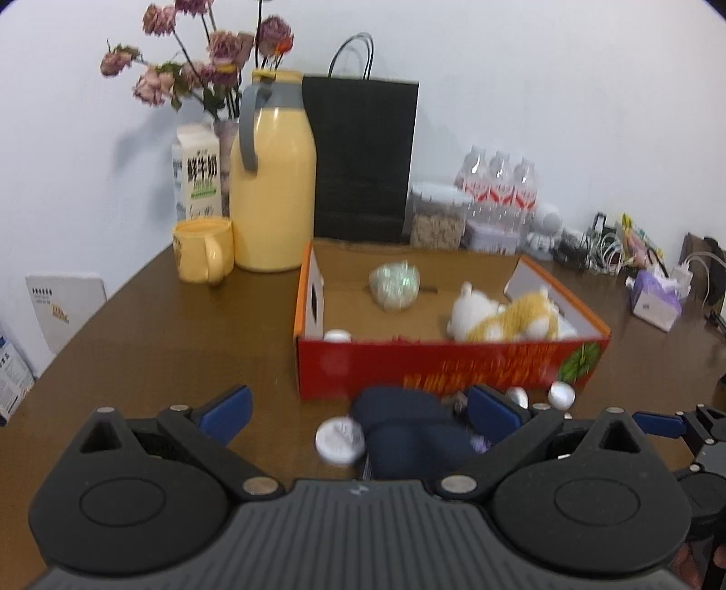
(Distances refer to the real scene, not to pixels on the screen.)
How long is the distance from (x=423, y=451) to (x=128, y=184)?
2.847 ft

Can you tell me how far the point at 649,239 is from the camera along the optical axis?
2.392 feet

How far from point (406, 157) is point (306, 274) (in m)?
0.35

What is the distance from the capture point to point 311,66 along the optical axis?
57.3 cm

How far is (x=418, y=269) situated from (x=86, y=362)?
0.45 meters

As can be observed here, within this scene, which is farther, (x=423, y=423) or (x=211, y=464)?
(x=423, y=423)

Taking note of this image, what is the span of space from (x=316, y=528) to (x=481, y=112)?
0.79m

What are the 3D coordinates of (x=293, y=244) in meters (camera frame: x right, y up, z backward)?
(-0.105, 0.092, -0.514)

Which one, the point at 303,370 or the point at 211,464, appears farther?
the point at 303,370

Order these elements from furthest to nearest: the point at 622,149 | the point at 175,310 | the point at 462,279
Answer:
the point at 622,149 → the point at 462,279 → the point at 175,310

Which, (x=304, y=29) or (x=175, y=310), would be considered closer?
(x=175, y=310)

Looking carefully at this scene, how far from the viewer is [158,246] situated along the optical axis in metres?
0.74

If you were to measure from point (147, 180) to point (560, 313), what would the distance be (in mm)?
878

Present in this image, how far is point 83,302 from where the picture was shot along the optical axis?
31.26 inches

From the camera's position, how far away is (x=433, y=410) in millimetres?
231

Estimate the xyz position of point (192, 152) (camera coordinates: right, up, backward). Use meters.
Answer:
(-0.288, 0.258, -0.484)

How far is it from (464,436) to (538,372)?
146 mm

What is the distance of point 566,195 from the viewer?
2.359 feet

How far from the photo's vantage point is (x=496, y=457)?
0.07m

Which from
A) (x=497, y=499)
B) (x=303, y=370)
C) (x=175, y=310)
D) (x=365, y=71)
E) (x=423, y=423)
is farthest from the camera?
(x=365, y=71)

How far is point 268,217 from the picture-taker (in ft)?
1.56

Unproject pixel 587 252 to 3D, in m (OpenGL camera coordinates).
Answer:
(0.571, 0.130, -0.710)

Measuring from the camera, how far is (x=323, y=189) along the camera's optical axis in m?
0.60
